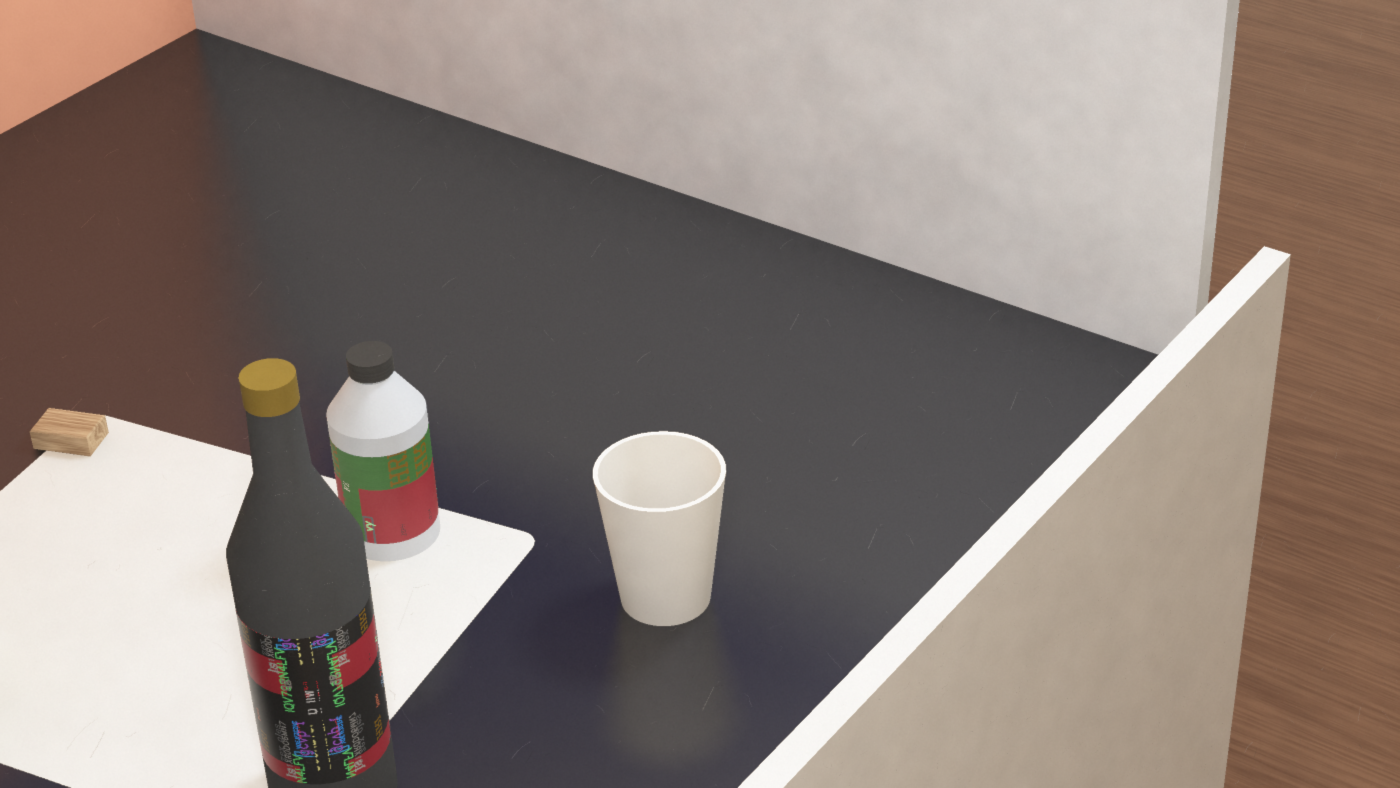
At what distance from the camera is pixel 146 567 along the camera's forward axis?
1.65m

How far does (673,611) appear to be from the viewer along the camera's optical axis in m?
1.58

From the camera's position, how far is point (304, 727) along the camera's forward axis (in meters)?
1.39

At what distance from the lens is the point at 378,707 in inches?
55.86

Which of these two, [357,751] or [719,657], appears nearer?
[357,751]

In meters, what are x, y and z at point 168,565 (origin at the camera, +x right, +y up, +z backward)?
(-0.356, -0.115, -1.651)

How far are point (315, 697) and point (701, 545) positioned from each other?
0.934 ft

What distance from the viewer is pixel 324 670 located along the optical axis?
54.00 inches

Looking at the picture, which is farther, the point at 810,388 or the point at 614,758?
the point at 810,388

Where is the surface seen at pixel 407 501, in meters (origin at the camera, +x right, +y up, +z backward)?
(-0.193, -0.071, -1.625)

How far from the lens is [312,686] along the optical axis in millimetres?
1376

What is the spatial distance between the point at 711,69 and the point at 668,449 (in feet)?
1.52

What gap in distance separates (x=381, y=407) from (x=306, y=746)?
26.9cm

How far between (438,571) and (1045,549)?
40.5 centimetres

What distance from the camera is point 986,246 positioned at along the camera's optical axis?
6.121ft

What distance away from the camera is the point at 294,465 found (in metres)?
1.32

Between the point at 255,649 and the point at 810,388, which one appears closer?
the point at 255,649
